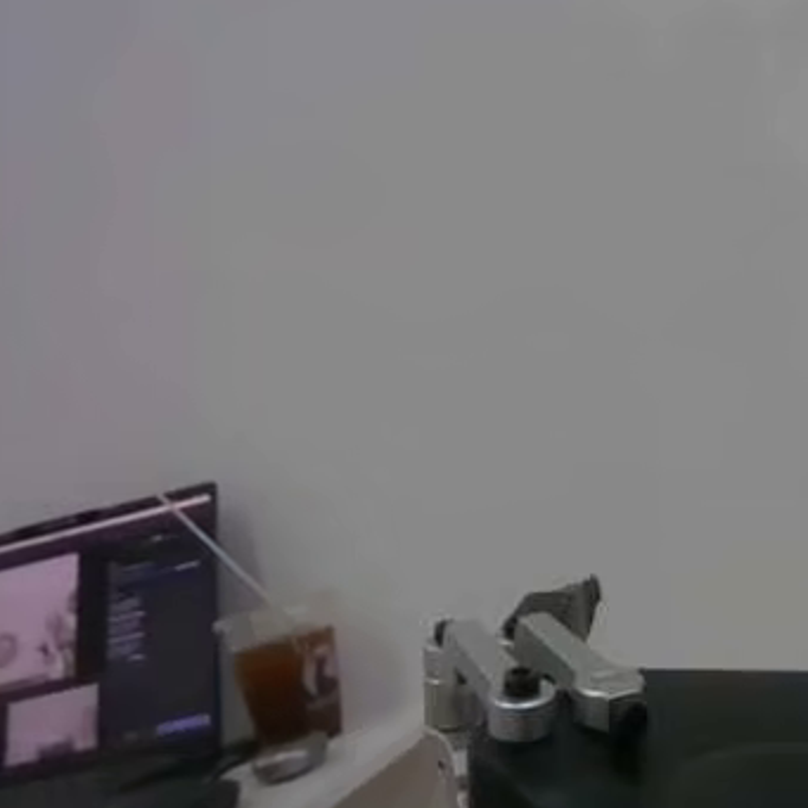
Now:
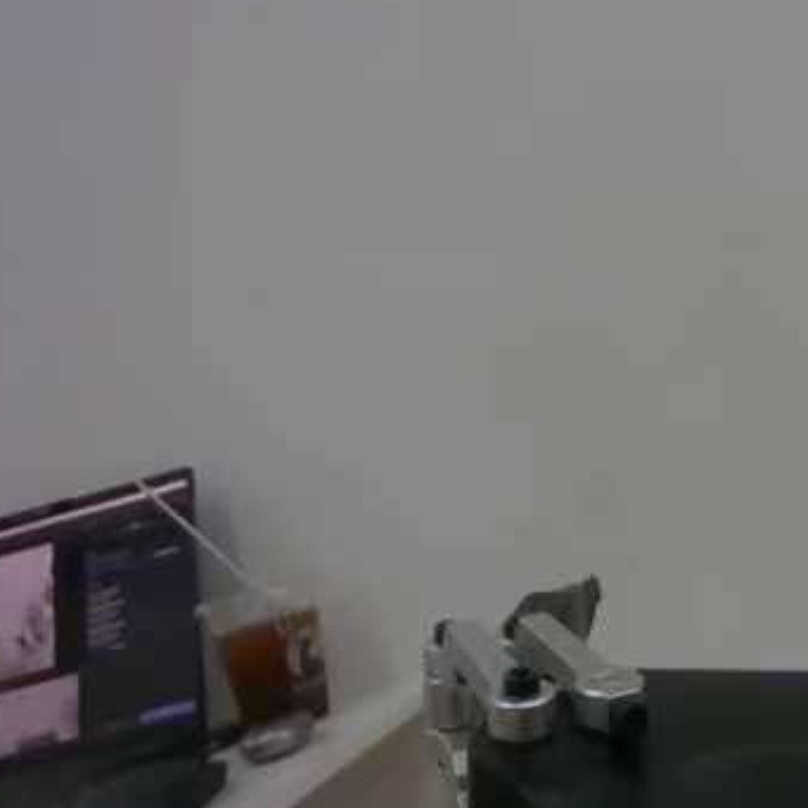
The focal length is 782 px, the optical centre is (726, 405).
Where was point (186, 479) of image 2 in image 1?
[208, 494]
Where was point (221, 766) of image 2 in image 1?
[234, 785]
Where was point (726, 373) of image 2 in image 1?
[745, 404]
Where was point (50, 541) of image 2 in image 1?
[76, 551]
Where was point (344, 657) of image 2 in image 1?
[359, 676]
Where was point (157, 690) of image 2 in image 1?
[174, 703]
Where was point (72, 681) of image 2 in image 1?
[91, 690]
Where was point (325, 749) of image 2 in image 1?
[339, 769]
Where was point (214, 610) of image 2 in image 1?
[232, 625]
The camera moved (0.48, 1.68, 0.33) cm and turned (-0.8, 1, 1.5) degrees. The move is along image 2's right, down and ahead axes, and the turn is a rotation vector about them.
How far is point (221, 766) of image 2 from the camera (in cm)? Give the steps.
Match in image 1: (234, 785)
Lens distortion: small
Corrected for the turn = (234, 785) rotated by (0.8, -1, -1.5) degrees = (228, 789)
Disparity in y = 789 - 766 = 23 px
Pixels from centre = 789 - 405 = 384 px
Depth = (focal length × move down - pixels from centre × move ahead) / disparity = (782 × 1.68 - 384 × 0.33) / 23 = (1313.76 - 126.72) / 23 = 1187.04 / 23 = 51.6 cm
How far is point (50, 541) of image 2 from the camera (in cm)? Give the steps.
Match in image 1: (76, 551)
Lens distortion: too large to triangulate
Depth ≈ 72.0 cm
